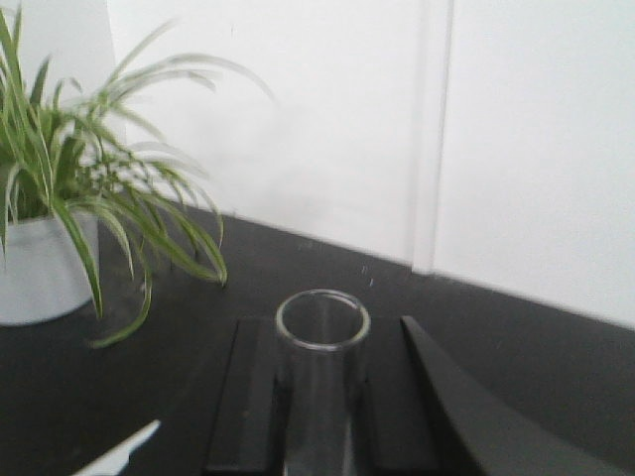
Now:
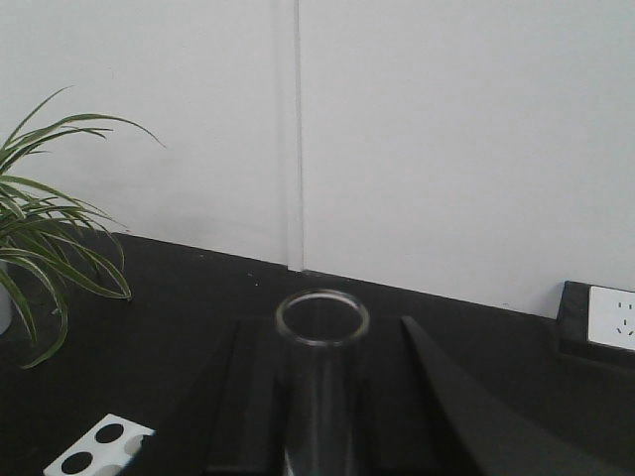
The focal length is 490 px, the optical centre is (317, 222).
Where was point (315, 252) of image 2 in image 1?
[449, 252]
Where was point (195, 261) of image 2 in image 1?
[302, 249]
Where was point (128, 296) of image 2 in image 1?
[223, 279]
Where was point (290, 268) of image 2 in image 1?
[415, 268]
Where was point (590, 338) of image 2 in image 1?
out of view
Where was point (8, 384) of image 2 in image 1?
[73, 361]
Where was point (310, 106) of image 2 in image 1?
[463, 59]
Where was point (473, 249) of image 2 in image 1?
out of view
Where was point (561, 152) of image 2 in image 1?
out of view
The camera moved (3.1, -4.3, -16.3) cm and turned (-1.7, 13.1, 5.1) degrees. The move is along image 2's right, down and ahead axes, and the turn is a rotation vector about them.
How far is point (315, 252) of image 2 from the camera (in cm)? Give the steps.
Same point in image 1: (449, 252)
Lens distortion: small
With the camera's turn undone = (449, 252) rotated by (1.7, -13.1, -5.1) degrees = (335, 230)
Disparity in y = 230 - 252 = -22 px
Pixels from centre = 230 - 222 = 8 px
Depth = (focal length * move down - pixels from centre * move ahead) / disparity = (490 * (-4.3) - 8 * (-16.3)) / (-22) = (-2107 - (-130.4)) / (-22) = -1976.6 / (-22) = 89.8 cm
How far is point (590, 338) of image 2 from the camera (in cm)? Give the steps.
Same point in image 1: out of view, so can't triangulate
Depth by eye ≈ 65.5 cm
